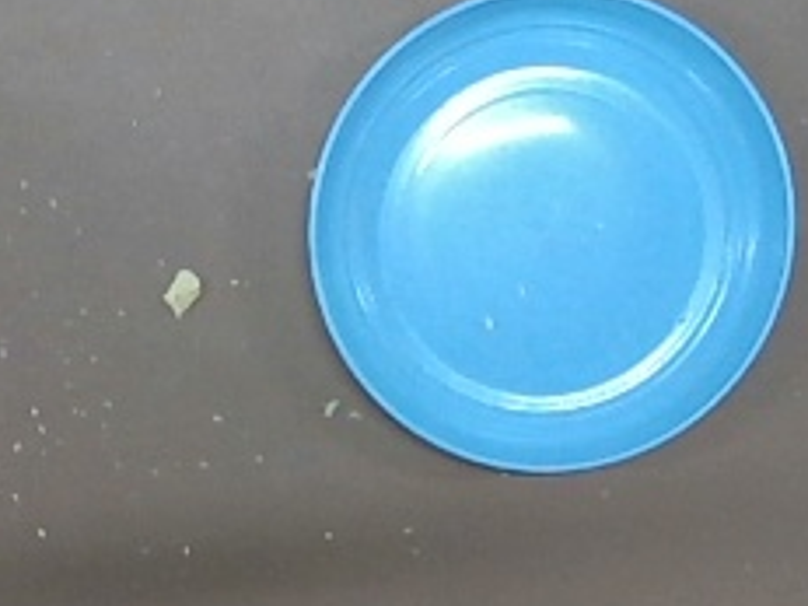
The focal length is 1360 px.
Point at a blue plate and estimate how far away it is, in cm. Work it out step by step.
Location: (554, 215)
Edge pixels: (313, 229), (792, 229)
Size in the image = 792 − 313 = 479 px
Real size ≈ 19.8 cm
Distance = focal length × real size ÷ size in the image = 1360 × 19.8 ÷ 479 = 56.2 cm
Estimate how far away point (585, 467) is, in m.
0.58
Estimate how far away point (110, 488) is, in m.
0.60
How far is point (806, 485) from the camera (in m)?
0.59
